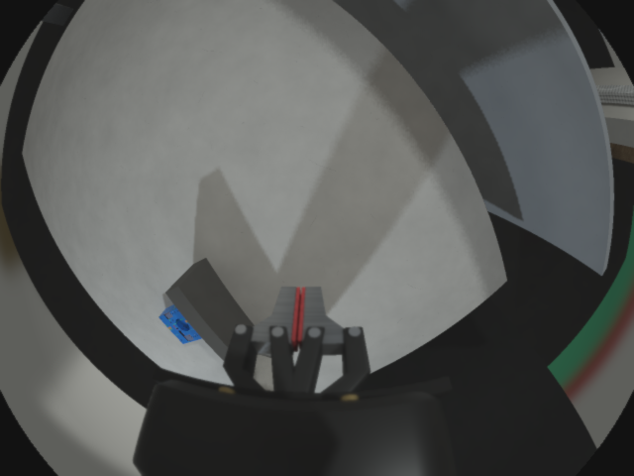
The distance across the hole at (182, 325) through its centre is 28 mm.
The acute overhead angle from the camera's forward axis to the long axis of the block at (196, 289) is 27 degrees.
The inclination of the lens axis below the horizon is 69 degrees.
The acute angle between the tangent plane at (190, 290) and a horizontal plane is 90 degrees.
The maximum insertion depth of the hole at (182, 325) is 8 mm.
